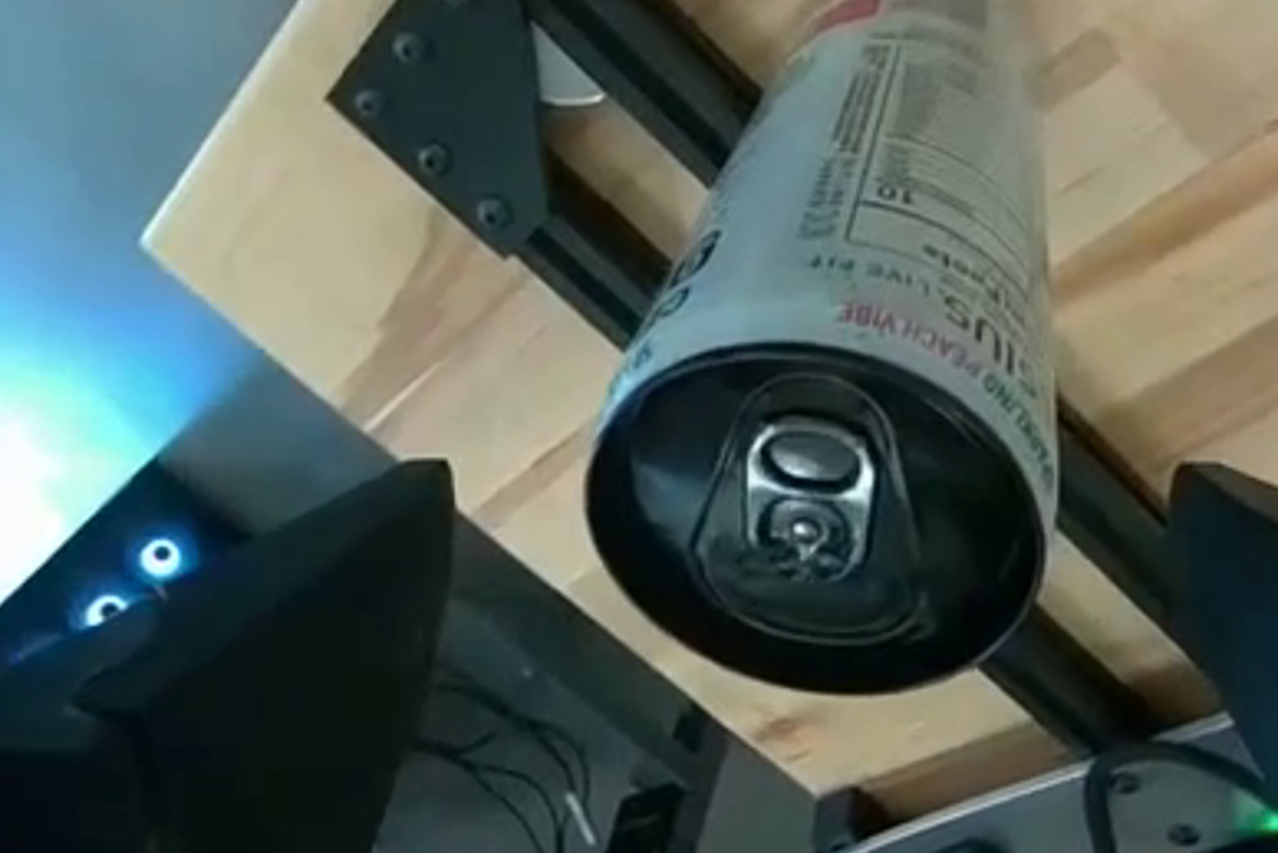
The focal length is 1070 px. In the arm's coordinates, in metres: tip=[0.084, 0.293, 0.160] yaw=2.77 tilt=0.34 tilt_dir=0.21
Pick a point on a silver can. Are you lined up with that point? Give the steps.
Silver can: pixel (861, 344)
Where the gripper would land: (839, 446)
Error right in the image ≈ 0.002 m
Error up in the image ≈ 0.014 m
Image right, in the arm's axes = (cos(yaw), sin(yaw)) = (cos(2.77), sin(2.77)) = (-0.932, 0.363)
Image up, in the arm's axes = (-sin(yaw), cos(yaw)) = (-0.363, -0.932)
Move = error right × image right + error up × image up = 0.002 × (-0.932, 0.363) + 0.014 × (-0.363, -0.932) = (-0.007, -0.012) m
Goal = tip + move = (0.084, 0.293) + (-0.007, -0.012) = (0.077, 0.281) m
Distance to move = √((-0.007)² + (-0.012)²) = 0.014 m
Lined up (within 0.02 m)? 0.014 < 0.02, so yes
